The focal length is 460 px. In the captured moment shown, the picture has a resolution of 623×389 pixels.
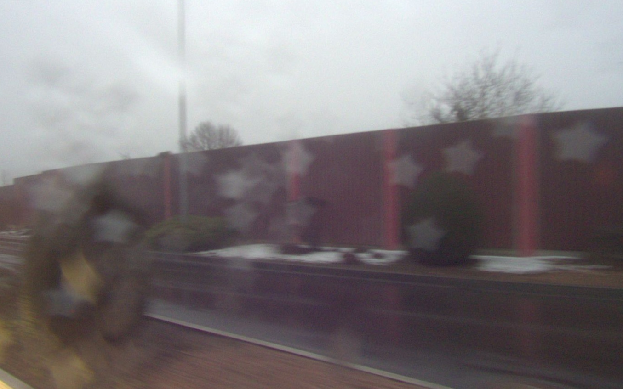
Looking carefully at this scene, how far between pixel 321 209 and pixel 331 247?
1064 mm

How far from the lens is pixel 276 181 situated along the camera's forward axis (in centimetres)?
1371

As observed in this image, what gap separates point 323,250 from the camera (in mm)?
11558

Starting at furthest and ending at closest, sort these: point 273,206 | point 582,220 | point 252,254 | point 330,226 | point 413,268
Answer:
point 273,206, point 330,226, point 252,254, point 582,220, point 413,268

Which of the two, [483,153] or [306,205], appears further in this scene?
[306,205]

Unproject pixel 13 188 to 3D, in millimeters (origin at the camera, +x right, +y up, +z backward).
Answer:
(-19204, 347, -27875)

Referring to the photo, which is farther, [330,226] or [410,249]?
[330,226]

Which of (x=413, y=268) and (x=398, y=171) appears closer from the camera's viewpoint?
(x=413, y=268)

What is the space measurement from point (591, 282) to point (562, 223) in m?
2.75

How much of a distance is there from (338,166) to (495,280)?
18.4 ft

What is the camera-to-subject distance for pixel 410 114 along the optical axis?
11.3m

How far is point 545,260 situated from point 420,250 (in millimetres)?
2365

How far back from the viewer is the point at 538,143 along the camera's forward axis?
32.8ft

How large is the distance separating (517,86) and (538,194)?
7.30ft

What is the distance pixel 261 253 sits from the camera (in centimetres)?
1154

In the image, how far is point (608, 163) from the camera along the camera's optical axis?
9.56 m

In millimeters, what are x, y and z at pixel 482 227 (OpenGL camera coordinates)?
(3220, -610, -9082)

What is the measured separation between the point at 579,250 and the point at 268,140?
8.24m

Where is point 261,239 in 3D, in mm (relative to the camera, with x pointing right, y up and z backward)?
(-1554, -1362, -14144)

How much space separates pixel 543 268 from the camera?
8.15 metres

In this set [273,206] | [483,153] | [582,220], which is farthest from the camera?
[273,206]

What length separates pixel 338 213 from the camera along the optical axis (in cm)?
1242

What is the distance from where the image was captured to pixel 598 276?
7491mm
